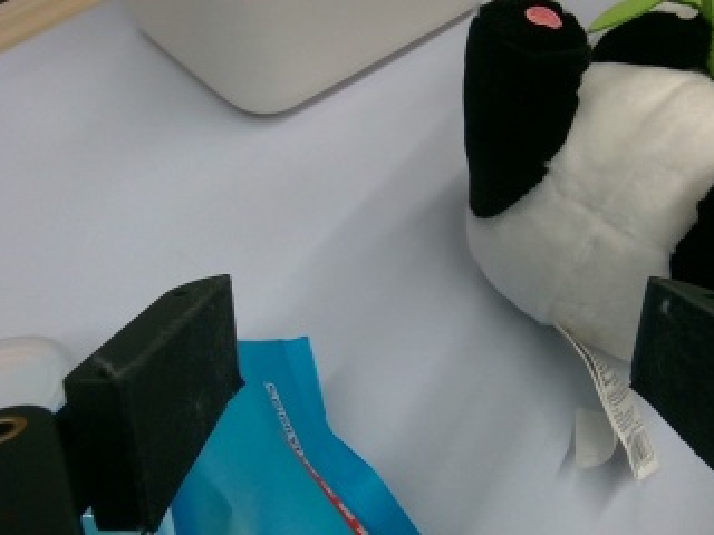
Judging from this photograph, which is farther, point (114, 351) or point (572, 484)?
point (572, 484)

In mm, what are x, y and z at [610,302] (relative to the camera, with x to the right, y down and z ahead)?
(96, 13, 176)

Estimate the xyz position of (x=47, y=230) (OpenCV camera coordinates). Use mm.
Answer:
(-164, -20, 270)

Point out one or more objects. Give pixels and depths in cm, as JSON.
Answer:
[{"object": "blue packet", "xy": [277, 458], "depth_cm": 14.8}]

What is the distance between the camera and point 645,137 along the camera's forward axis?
162mm

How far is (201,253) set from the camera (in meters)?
0.26

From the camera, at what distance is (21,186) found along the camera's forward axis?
0.29 meters

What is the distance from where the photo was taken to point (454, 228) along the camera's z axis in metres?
0.27

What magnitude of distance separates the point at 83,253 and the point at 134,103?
0.381 feet

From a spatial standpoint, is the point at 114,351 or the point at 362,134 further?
the point at 362,134

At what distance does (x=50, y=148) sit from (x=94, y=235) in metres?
0.08

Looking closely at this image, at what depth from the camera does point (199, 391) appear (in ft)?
0.28

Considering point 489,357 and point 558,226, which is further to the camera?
point 489,357

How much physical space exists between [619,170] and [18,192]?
1.000ft

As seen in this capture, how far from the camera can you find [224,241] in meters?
0.27

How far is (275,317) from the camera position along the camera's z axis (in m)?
0.24

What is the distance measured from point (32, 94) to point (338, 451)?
0.31 meters

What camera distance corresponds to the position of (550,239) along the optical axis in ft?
0.59
